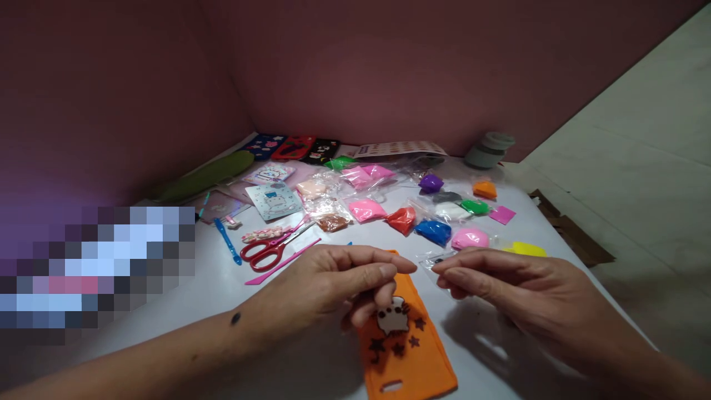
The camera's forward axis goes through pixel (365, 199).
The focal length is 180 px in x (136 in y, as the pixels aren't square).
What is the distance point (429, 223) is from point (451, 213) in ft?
0.167

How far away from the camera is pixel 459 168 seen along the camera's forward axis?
452 mm

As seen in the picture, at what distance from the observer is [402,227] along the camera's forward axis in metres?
0.273

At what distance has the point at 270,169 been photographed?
0.352m

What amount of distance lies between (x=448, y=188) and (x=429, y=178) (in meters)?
0.060

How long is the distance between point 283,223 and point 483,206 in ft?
1.180

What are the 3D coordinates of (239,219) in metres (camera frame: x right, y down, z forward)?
(-0.191, 0.040, 0.268)

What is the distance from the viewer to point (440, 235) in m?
0.268

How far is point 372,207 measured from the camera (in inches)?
12.15

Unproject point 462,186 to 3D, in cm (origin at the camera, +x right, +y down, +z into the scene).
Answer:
(21.6, -3.7, 38.9)

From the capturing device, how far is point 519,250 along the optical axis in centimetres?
26.2

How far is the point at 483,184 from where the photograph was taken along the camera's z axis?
370 mm

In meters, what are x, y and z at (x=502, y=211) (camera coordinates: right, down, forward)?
(0.266, 0.030, 0.341)

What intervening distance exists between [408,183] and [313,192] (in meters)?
0.201

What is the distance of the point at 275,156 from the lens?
15.97 inches

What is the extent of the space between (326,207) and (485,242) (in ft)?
0.809

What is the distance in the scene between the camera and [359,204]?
314mm
